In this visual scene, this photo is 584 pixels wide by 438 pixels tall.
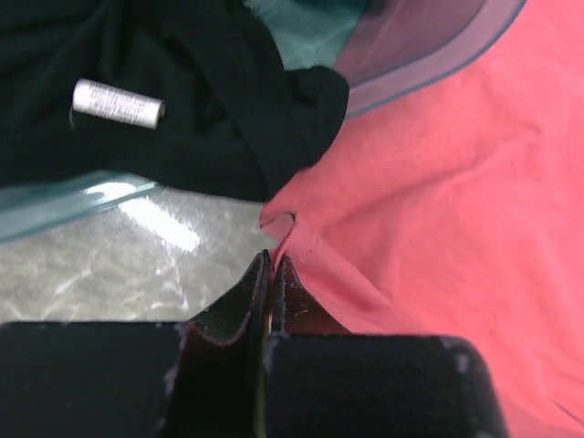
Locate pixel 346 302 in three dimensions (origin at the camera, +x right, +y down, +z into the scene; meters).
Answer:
(0.040, 0.059, 0.258)

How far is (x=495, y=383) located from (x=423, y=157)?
19.3 cm

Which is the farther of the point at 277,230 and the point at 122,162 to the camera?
the point at 277,230

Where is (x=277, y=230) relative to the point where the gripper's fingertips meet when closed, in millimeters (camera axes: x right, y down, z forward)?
(-3, -12, 92)

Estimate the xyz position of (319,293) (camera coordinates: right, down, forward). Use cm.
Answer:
(2.1, 5.1, 25.3)

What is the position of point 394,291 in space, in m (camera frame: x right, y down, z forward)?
(0.075, 0.051, 0.258)

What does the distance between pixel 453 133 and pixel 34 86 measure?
0.780 ft

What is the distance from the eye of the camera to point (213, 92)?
143 mm

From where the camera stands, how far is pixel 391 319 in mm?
259

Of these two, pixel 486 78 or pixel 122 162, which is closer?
pixel 122 162

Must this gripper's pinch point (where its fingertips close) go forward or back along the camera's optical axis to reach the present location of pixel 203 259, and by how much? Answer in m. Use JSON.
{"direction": "forward", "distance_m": 0.090}

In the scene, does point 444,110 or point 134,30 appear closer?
point 134,30

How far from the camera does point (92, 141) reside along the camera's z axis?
145 millimetres

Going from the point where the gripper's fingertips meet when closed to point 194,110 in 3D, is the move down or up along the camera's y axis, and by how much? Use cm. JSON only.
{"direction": "up", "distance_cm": 6.0}

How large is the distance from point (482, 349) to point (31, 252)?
0.328 meters

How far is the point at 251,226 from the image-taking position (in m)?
0.240

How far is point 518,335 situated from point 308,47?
0.267 m

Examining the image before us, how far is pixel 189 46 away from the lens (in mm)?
145

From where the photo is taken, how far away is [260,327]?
0.079 meters

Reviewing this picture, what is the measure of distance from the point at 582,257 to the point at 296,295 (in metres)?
0.288

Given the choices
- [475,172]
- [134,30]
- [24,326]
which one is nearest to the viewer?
[24,326]

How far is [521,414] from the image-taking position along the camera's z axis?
29.3 cm

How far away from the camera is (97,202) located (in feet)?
0.518

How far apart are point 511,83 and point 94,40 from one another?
25.6cm

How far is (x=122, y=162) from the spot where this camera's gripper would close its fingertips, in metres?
0.079

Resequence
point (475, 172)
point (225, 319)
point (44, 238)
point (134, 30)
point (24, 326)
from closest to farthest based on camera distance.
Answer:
1. point (24, 326)
2. point (225, 319)
3. point (134, 30)
4. point (44, 238)
5. point (475, 172)

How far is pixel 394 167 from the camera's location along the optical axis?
9.61 inches
